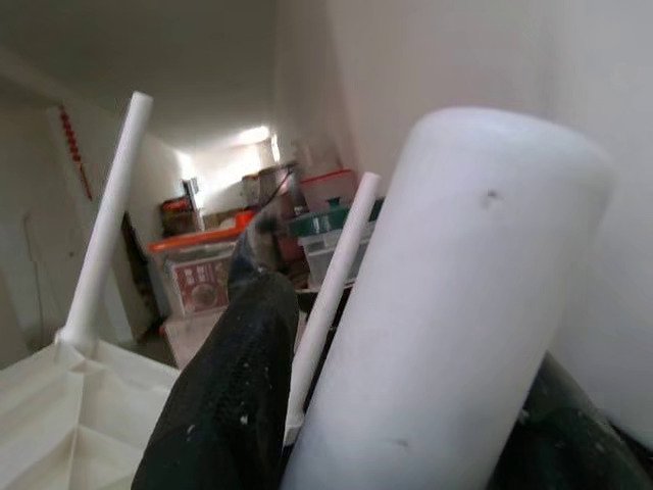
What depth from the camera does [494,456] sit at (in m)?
0.06

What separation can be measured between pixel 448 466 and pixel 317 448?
0.064 feet

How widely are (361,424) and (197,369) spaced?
0.085 feet

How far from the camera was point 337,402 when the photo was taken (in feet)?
0.21

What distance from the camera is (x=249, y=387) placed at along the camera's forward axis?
59 millimetres

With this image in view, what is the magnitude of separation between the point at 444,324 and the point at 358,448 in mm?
23

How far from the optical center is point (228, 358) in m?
0.06

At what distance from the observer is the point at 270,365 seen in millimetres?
63

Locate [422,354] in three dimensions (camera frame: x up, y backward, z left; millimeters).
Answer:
(-16, -59, -14)

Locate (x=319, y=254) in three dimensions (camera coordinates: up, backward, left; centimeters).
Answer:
(-3.6, -108.9, 1.7)

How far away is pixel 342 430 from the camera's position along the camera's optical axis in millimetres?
63

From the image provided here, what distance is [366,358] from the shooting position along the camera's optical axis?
0.06 m

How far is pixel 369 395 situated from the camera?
0.200 feet

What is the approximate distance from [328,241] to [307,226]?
0.08 m

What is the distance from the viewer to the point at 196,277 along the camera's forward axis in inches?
55.02

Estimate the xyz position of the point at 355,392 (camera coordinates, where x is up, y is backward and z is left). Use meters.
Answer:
(-0.023, -0.062, -0.004)

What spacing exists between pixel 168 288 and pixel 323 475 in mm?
1448
